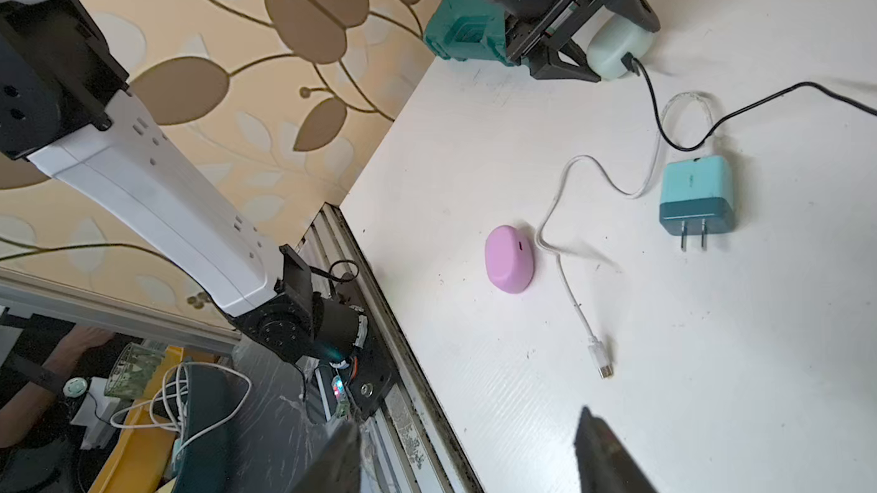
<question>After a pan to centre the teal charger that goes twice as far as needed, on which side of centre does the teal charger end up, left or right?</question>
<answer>left</answer>
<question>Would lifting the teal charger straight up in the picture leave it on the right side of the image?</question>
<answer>yes</answer>
